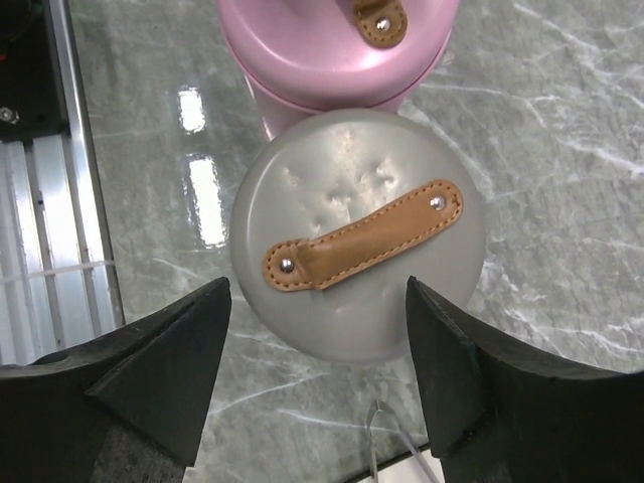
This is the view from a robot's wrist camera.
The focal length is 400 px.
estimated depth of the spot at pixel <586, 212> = 330 millimeters.
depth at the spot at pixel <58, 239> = 307 millimeters.
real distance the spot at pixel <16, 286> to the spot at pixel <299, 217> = 279 millimeters.
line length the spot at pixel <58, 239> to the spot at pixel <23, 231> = 28 millimeters.
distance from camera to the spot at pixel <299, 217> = 153 millimeters.
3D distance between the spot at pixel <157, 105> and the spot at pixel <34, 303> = 182 millimeters.
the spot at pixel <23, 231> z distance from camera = 306 millimeters.
